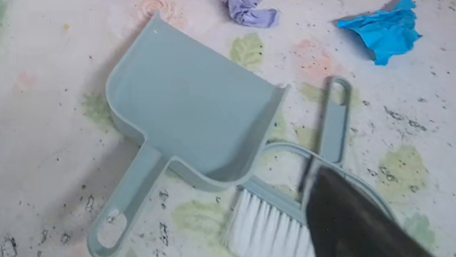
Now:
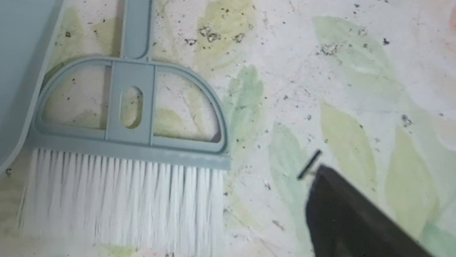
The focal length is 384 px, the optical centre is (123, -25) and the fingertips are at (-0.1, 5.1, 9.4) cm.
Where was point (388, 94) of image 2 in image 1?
out of view
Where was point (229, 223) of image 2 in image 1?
out of view
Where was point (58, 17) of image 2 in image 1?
[277, 109]
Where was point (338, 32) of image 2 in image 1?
out of view
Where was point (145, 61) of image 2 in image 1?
[338, 168]
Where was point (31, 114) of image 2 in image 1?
[254, 162]
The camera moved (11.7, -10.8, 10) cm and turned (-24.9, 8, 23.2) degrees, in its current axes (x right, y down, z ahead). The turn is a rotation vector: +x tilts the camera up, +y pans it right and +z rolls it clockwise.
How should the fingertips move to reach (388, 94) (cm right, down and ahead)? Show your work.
Match in image 1: out of view, so can't triangulate
Estimated depth ≈ 21.5 cm
Right of the camera ≈ 14.9 cm
Down from the camera ≈ 6.2 cm
From the fingertips = (right, down, depth) - fingertips = (14.9, 6.2, 21.5) - (-0.1, 5.1, 9.4) = (15.0, 1.1, 12.1) cm
Between the fingers? no
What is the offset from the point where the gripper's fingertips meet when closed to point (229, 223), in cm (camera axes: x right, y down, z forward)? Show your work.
Match in image 1: out of view, so can't triangulate
Estimated depth ≈ 19.9 cm
Right of the camera ≈ 5.5 cm
Down from the camera ≈ 12.1 cm
From the fingertips = (right, down, depth) - fingertips = (5.5, 12.1, 19.9) - (-0.1, 5.1, 9.4) = (5.6, 7.0, 10.5) cm
Between the fingers? no
